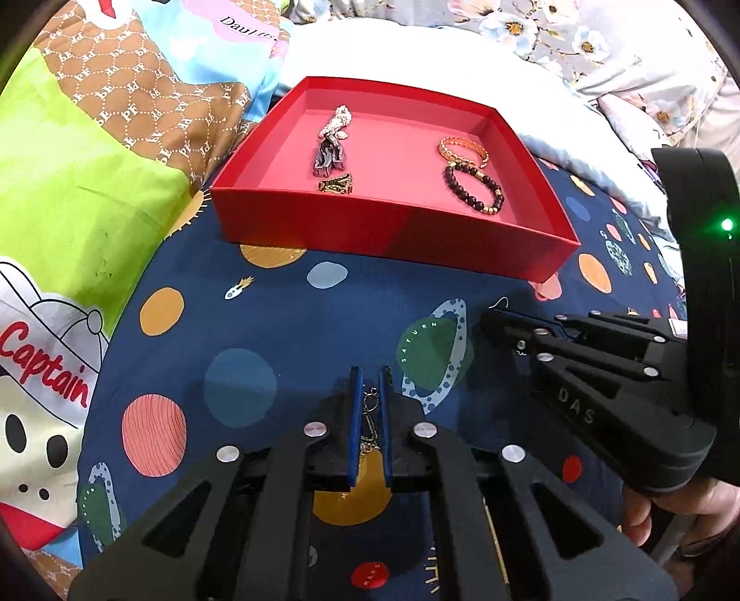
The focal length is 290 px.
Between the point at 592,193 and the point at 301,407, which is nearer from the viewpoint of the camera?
the point at 301,407

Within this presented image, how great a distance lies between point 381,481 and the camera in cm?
11.9

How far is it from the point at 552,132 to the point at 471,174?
23.8 centimetres

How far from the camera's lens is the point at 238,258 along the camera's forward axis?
0.172 m

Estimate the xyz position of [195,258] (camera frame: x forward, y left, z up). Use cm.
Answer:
(16.8, 12.0, 2.9)

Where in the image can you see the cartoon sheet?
[42, 379]

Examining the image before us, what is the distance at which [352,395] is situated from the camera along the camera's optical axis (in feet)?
0.321

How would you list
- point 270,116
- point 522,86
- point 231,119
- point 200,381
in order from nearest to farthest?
point 200,381 < point 270,116 < point 231,119 < point 522,86

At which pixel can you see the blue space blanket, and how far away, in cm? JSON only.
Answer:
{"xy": [287, 333], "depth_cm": 15.1}

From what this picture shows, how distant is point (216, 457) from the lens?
62 millimetres

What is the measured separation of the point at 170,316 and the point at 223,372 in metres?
0.055

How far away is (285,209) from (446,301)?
0.112 metres

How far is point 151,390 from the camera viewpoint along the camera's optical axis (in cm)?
12.1

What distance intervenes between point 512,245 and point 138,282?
0.256 meters

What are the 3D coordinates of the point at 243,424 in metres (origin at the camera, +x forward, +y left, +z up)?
(0.123, 0.064, -0.062)

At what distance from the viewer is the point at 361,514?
0.358 ft

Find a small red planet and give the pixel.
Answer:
(369,574)

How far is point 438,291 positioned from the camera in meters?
0.178

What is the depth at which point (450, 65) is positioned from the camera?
41.2 cm

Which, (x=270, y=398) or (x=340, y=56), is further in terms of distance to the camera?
(x=340, y=56)
